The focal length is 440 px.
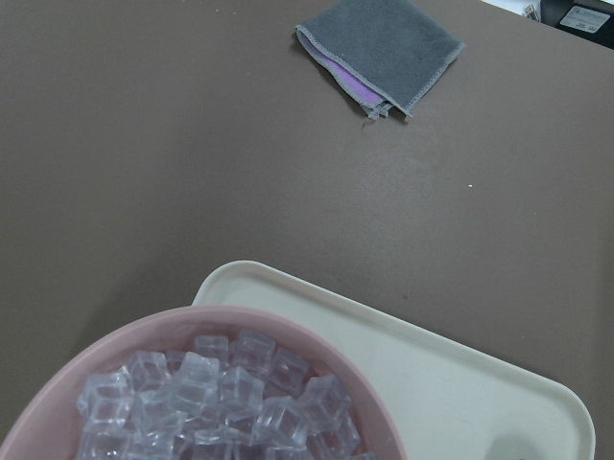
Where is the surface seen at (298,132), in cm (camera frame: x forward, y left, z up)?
(39.5, 0.8, 8.5)

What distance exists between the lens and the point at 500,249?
1.250ft

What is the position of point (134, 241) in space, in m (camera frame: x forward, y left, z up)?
(0.344, 0.135, -0.010)

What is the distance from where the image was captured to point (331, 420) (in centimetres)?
25.2

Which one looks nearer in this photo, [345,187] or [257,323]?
[257,323]

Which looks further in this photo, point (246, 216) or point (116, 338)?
point (246, 216)

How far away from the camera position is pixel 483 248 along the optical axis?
37.9cm

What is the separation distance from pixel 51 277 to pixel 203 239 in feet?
0.372

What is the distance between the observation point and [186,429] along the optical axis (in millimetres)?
247

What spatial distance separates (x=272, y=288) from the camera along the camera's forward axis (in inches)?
13.48

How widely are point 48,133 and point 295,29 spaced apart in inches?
9.54

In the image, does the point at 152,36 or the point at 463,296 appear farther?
the point at 152,36

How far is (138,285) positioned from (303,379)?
0.151 metres

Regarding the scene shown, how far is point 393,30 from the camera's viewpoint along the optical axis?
1.435 feet

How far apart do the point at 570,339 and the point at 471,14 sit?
33.8 cm

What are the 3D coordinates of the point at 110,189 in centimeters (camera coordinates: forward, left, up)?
(35.6, 15.8, 3.2)

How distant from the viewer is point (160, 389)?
0.240 metres

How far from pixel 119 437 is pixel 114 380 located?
0.096ft

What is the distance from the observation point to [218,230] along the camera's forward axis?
35.6 cm

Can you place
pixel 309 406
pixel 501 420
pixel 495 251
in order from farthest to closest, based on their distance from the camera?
1. pixel 495 251
2. pixel 501 420
3. pixel 309 406

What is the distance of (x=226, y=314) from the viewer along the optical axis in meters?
0.253

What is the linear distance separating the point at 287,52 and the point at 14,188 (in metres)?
0.262

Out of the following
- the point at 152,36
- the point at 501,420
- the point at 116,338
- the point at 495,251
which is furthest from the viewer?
the point at 152,36
